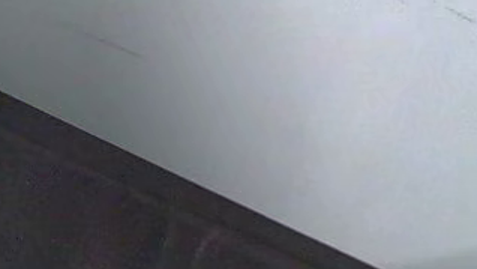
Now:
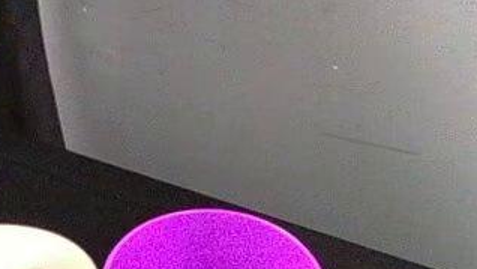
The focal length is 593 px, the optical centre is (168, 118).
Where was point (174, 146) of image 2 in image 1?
out of view
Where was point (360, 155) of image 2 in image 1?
[90, 50]
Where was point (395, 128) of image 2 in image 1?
[125, 28]
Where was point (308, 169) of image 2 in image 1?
[39, 56]
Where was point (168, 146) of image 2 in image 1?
out of view
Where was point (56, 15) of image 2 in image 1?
out of view
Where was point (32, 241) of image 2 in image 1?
out of view
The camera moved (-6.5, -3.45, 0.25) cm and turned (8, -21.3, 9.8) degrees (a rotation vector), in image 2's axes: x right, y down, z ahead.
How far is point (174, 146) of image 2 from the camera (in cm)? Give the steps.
In image 1: out of view, so can't triangulate
Estimated depth ≈ 92.7 cm
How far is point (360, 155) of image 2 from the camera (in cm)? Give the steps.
In image 1: (90, 50)
Lens distortion: small
Corrected for the turn = (90, 50) rotated by (-8, 21.3, -9.8) degrees = (309, 128)
Parallax in x = 309 - 360 = -51 px
Pixels from centre = 309 - 168 = 141 px
Depth = (focal length * move right - pixels from centre * move ahead) / parallax = (593 * (-6.5) - 141 * 0.25) / (-51) = (-3854.5 - 35.25) / (-51) = -3889.75 / (-51) = 76.3 cm
